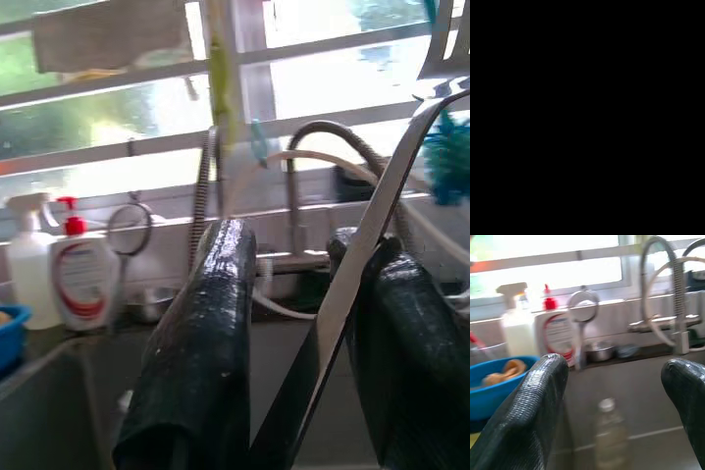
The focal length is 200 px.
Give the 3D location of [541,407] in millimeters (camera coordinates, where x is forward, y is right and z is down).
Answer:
(64, -15, 17)

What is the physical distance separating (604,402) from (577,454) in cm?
18.6

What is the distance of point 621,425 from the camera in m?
0.439

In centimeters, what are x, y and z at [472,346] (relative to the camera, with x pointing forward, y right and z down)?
(45.1, -25.2, -1.2)

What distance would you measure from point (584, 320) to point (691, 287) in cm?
33.0

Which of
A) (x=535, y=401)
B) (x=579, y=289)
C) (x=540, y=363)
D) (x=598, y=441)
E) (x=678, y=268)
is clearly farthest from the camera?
(x=579, y=289)

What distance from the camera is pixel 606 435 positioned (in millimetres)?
427

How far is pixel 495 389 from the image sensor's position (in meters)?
0.271

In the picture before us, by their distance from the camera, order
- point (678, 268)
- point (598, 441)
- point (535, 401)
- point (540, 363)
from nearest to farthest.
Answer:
point (535, 401), point (540, 363), point (678, 268), point (598, 441)

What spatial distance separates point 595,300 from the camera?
46.1cm

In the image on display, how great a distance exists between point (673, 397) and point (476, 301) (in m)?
0.551

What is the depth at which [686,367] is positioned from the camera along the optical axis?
8.0cm

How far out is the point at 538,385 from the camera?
2.66 inches

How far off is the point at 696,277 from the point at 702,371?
0.563m

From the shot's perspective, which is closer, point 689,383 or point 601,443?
point 689,383

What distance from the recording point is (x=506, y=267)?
1.570 feet

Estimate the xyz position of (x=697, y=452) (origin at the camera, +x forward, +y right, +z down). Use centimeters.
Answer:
(7.1, 4.2, 3.9)

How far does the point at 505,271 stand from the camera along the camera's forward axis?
0.481 m

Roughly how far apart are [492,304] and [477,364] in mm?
181

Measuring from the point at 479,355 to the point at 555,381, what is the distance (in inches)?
17.77

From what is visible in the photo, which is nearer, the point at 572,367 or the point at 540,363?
the point at 540,363

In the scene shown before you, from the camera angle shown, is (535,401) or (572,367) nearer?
(535,401)

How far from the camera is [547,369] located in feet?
0.256
